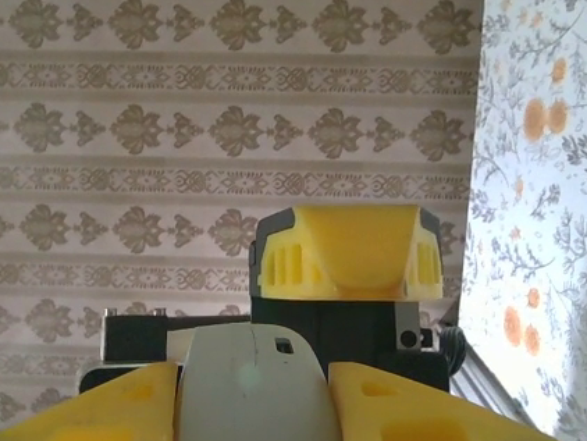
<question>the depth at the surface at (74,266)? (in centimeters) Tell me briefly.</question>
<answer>Roughly 76.4 cm.</answer>
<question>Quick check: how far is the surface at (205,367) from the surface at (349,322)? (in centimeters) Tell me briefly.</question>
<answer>It's about 12.8 cm.</answer>
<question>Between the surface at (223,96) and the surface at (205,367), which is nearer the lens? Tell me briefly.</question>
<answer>The surface at (205,367) is closest.</answer>
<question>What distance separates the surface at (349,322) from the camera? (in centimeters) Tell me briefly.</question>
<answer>Maybe 21.1 cm.</answer>
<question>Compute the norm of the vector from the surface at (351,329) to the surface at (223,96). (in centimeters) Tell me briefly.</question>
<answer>Close to 56.0 cm.</answer>
